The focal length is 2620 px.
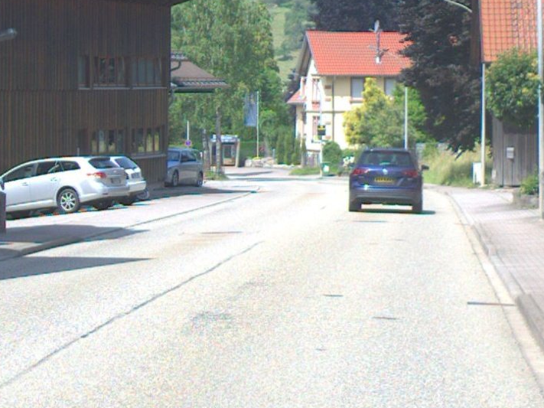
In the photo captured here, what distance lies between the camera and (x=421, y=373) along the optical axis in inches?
739

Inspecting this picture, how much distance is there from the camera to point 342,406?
16.1 metres

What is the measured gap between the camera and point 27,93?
78.2 meters

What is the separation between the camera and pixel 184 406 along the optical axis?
1587 cm

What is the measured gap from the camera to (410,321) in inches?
957

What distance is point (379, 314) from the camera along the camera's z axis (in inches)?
1004

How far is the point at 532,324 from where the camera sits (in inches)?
978

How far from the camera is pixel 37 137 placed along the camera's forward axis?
79037mm
